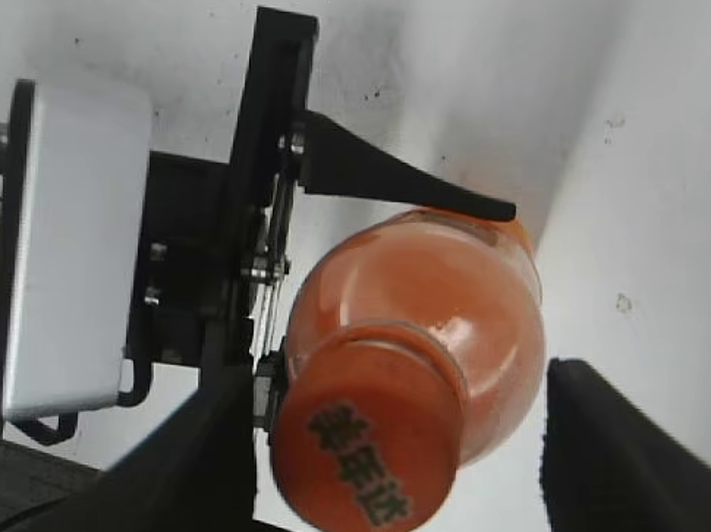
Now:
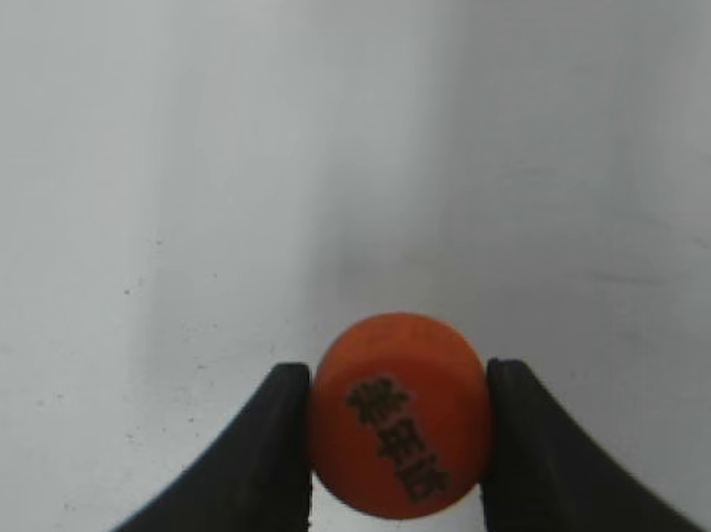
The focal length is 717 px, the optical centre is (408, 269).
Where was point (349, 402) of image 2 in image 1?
moved
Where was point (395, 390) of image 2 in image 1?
moved
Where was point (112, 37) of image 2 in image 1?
out of view
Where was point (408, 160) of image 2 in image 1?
out of view
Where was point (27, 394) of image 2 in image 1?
[692, 158]
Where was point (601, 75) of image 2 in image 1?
out of view
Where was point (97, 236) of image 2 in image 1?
out of view
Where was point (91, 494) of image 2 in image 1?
out of view
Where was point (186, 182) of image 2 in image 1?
out of view
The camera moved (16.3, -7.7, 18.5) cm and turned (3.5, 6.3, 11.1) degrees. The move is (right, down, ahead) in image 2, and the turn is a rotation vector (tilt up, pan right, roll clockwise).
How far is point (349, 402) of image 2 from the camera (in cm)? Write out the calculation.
In image 1: it moved, so can't triangulate
Depth: about 10.9 cm
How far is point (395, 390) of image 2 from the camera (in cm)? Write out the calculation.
In image 1: it moved, so can't triangulate
Depth: about 10.9 cm
